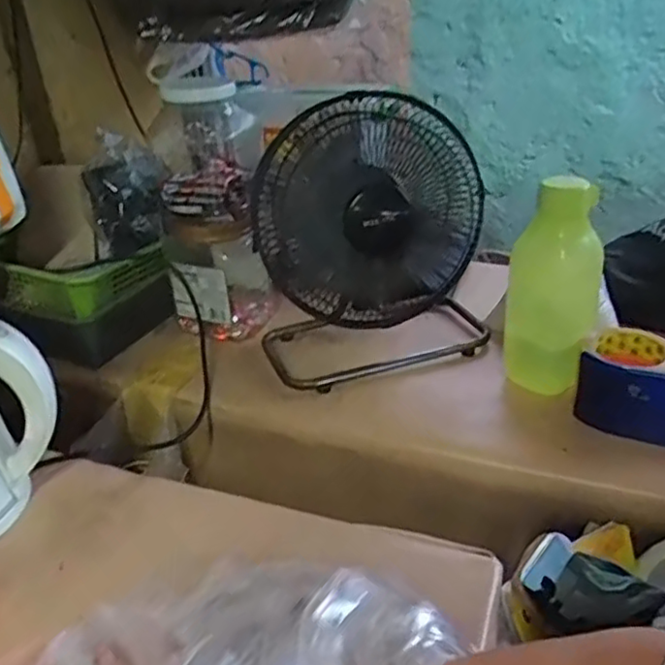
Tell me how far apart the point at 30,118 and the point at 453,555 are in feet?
2.87

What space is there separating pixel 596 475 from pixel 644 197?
1924mm

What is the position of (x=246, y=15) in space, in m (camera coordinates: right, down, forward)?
(-0.135, -0.497, 1.039)

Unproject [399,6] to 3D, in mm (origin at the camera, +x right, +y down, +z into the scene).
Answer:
(231, -1119, 2270)

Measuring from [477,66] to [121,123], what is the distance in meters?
1.67

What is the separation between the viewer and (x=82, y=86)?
3.464 feet

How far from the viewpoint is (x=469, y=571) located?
56.7cm

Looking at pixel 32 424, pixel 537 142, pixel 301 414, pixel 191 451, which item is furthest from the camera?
pixel 537 142

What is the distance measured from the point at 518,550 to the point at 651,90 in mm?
1874

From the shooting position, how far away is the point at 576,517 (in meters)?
0.70

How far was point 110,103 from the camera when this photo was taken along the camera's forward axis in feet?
3.53

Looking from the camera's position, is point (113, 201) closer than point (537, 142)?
Yes

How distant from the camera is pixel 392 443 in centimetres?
74.0

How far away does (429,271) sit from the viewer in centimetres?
105.6

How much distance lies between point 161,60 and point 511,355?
0.77m

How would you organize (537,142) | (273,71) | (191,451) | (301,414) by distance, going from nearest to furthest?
(301,414), (191,451), (537,142), (273,71)

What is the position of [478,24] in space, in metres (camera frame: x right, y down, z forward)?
(0.525, -1.107, 2.380)

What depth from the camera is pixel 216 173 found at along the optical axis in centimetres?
84.2

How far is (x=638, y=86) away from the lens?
2080 mm

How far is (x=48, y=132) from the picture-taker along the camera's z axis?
3.363ft

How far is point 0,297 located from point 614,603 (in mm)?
811

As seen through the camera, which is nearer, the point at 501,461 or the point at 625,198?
the point at 501,461

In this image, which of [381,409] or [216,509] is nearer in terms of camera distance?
[216,509]
